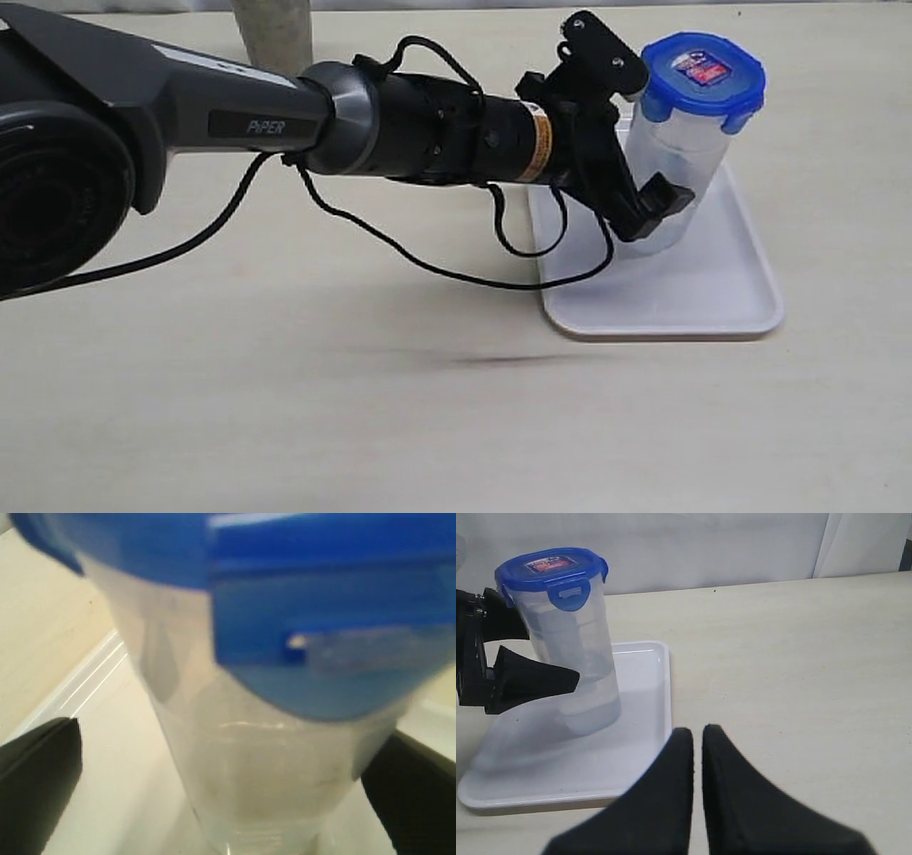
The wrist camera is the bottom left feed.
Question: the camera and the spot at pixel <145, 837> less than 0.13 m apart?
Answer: No.

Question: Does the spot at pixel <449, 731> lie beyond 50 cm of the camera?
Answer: No.

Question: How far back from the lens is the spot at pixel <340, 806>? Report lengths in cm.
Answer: 18.1 cm.

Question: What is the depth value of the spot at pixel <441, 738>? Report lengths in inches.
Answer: 7.9 in.

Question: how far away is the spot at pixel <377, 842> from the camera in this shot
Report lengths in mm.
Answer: 169 mm.

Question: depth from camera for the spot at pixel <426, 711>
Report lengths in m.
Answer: 0.212 m.

